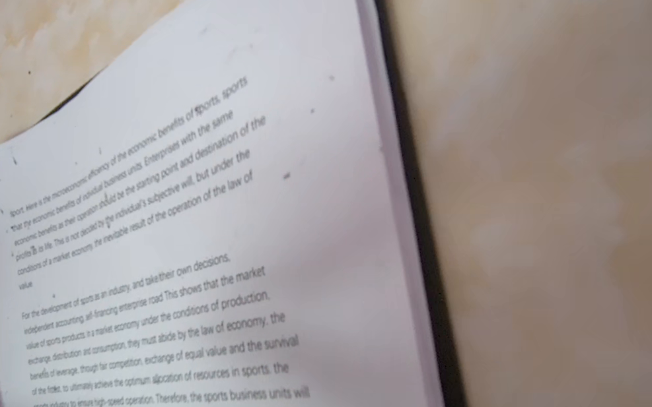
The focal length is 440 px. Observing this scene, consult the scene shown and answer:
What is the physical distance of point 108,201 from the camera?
0.164 metres

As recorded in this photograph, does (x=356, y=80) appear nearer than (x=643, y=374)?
No

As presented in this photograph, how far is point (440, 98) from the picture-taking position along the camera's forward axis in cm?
11.1

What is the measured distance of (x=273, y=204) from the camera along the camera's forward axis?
12.6cm

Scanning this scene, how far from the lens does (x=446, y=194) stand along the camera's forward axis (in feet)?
0.354

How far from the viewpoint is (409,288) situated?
10.6cm

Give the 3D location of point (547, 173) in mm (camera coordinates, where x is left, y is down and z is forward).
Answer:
(-45, -5, 98)

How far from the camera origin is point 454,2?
11.3 cm

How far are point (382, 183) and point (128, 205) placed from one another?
97 mm

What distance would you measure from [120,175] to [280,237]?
0.077 metres

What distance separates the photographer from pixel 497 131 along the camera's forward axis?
0.342 feet

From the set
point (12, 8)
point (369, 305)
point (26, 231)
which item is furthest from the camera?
point (12, 8)

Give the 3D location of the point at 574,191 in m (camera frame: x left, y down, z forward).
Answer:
(-0.049, -0.001, 0.096)

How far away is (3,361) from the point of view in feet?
0.637

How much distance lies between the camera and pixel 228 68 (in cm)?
14.1

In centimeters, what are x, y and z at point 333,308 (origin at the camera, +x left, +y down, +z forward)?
(-0.1, 2.6, 11.4)

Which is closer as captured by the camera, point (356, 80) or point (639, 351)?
point (639, 351)

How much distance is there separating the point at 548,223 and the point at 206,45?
0.366 ft

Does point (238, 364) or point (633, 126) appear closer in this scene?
point (633, 126)

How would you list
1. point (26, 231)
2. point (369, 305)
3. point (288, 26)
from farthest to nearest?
1. point (26, 231)
2. point (288, 26)
3. point (369, 305)

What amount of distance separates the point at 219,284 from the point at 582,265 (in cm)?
9.3

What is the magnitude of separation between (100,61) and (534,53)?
162 millimetres
